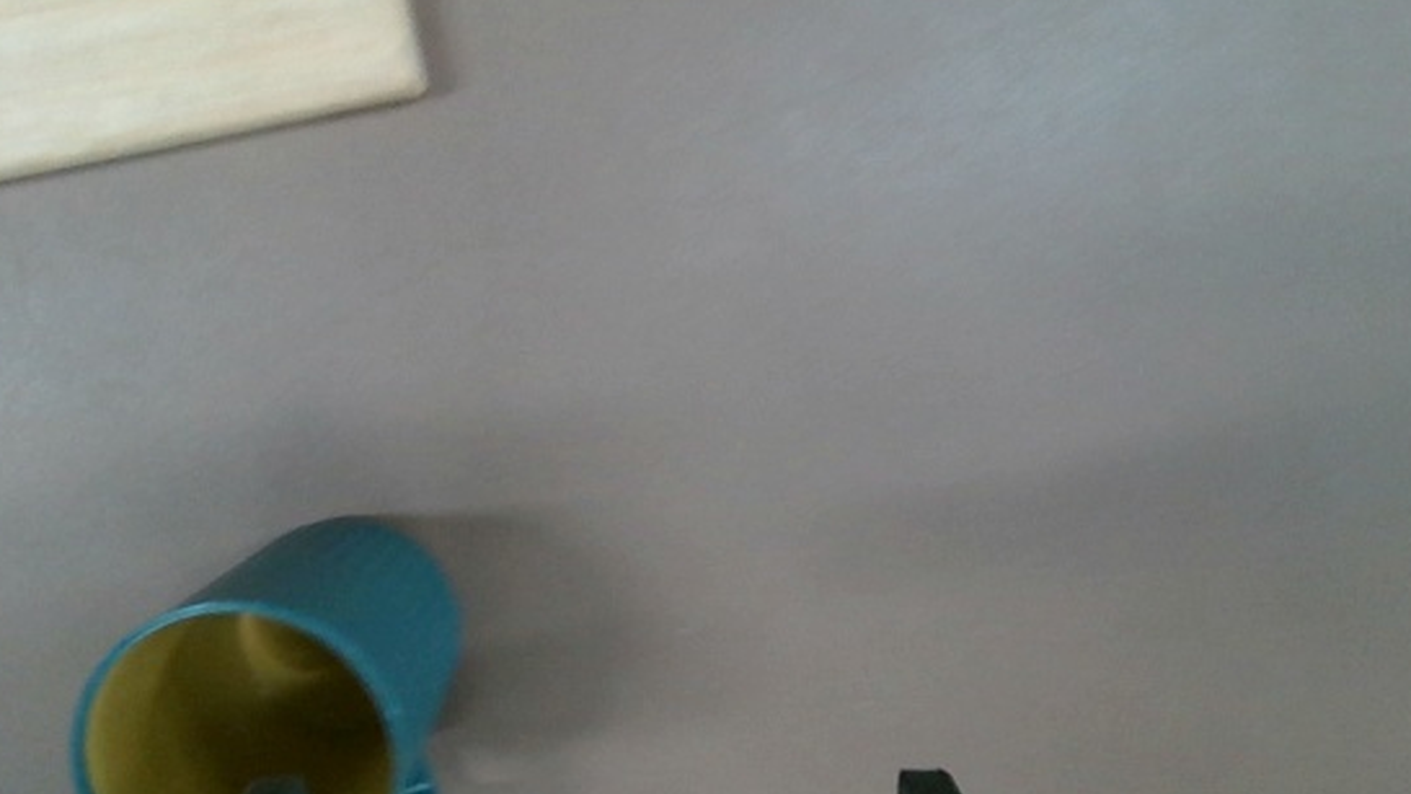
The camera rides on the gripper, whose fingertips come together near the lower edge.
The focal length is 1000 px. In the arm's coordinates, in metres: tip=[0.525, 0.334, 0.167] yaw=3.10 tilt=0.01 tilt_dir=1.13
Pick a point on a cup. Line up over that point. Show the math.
Cup: pixel (277, 715)
Where the gripper would land: (635, 540)
Error right in the picture ≈ -0.116 m
Error up in the picture ≈ -0.051 m
Picture right, in the arm's axes = (cos(yaw), sin(yaw)) = (cos(3.10), sin(3.10)) = (-0.999, 0.042)
Picture up, in the arm's axes = (-sin(yaw), cos(yaw)) = (-0.042, -0.999)
Move = error right × picture right + error up × picture up = -0.116 × (-0.999, 0.042) + (-0.051) × (-0.042, -0.999) = (0.118, 0.046) m
Goal = tip + move = (0.525, 0.334) + (0.118, 0.046) = (0.643, 0.380) m
Length of the move = √(0.118² + 0.046²) = 0.127 m
Lined up already (within 0.02 m)? 0.127 ≥ 0.02, so no
